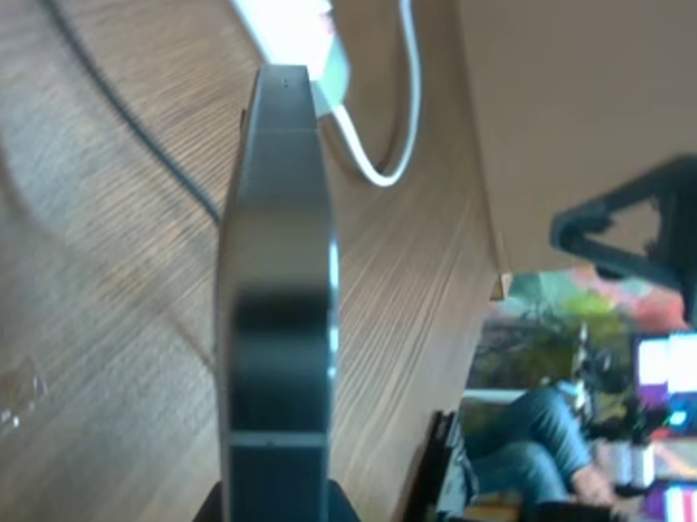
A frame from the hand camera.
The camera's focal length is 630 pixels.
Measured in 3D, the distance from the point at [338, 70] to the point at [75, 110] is 20.2 centimeters.
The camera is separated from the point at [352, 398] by 45.4 centimeters.
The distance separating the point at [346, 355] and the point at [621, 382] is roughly 204.9 centimeters.
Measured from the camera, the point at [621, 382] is 223.7 centimeters away.
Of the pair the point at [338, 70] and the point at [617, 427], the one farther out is the point at [617, 427].
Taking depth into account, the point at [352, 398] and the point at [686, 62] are 58.9 centimeters apart.
